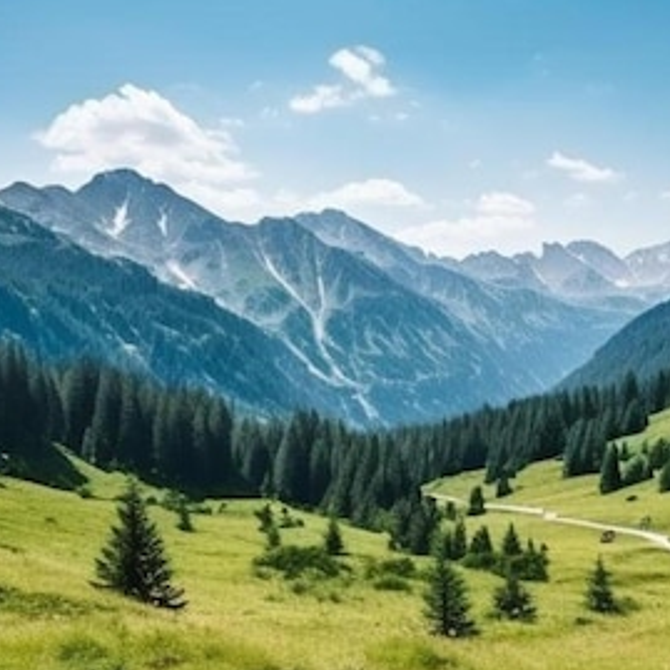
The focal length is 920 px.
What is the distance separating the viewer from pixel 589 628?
37496mm

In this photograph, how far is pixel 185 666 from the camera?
18.9 m

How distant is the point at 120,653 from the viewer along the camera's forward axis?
19145 mm

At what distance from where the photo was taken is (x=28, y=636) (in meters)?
20.2

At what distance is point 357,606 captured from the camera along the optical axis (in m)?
52.3

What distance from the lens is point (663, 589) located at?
66055mm

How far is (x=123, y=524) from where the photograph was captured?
139ft

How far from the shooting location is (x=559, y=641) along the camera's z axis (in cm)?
2990

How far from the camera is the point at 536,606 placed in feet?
175
